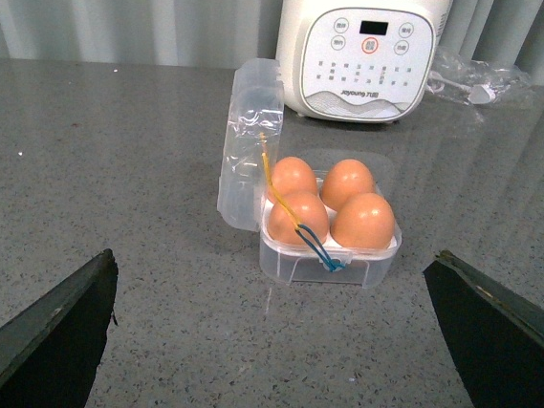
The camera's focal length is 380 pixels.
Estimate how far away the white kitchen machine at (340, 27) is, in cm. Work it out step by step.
True span ~ 19.2 cm
Opposite edges: (281, 20), (438, 40)
Span in pixels = sqrt((438 - 281)**2 + (40 - 20)**2) = 158 px
Distance = focal length * true span / span in pixels = 380 * 19.2 / 158 = 46.2 cm
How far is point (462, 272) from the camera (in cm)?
8.8
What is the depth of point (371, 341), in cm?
23.9
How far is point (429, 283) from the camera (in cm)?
10.0
